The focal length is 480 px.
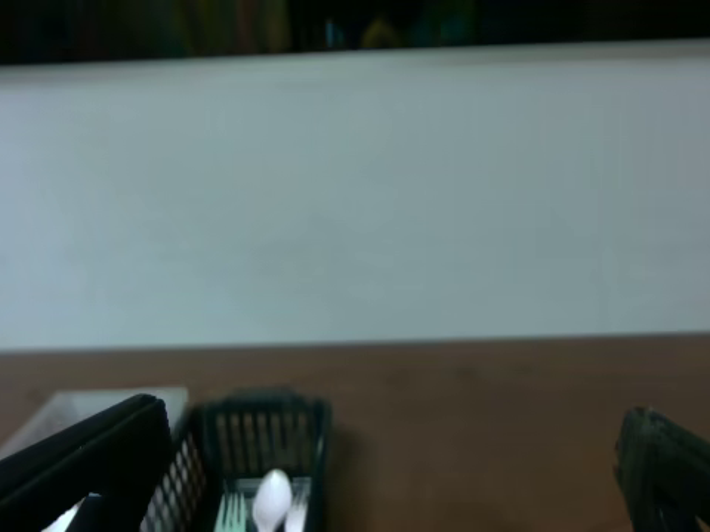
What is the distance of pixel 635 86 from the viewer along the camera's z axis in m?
0.501

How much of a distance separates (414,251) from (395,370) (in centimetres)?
15.0

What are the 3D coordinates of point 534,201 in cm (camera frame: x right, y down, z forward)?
(21.5, -7.7, 55.6)

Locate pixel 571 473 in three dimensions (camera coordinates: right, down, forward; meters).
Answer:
(0.199, 0.190, 0.424)

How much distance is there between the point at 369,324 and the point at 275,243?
0.162 metres

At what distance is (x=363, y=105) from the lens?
531mm

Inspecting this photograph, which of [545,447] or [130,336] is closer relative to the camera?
[545,447]

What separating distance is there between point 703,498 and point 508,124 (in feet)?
1.679

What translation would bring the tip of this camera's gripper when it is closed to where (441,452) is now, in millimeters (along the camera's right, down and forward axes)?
(78, 148, 368)

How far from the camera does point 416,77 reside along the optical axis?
515 millimetres

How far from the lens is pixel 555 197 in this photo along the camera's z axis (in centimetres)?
55.2

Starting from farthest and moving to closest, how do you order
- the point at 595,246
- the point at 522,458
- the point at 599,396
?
the point at 595,246 → the point at 599,396 → the point at 522,458

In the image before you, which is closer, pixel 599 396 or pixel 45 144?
pixel 599 396

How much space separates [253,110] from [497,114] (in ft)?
0.893

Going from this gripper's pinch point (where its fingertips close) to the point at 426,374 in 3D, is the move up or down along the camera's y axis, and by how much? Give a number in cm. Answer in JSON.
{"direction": "down", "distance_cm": 9.9}

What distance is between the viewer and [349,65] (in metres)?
0.517

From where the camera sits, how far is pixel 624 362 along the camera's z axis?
571mm

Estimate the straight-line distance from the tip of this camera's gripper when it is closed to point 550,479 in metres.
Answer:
0.400

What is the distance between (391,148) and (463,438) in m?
0.323

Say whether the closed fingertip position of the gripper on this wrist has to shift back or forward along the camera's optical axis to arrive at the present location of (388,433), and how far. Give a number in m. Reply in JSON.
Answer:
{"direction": "forward", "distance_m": 0.399}

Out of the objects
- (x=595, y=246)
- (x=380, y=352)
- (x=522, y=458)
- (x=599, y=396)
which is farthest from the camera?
(x=380, y=352)

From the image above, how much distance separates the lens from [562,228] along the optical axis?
0.567m

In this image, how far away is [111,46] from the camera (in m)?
0.542

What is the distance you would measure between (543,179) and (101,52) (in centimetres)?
51.7

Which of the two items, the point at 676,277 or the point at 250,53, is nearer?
the point at 250,53

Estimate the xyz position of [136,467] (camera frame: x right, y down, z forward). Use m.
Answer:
(-0.039, 0.037, 0.090)

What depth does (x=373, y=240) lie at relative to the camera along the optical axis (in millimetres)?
591
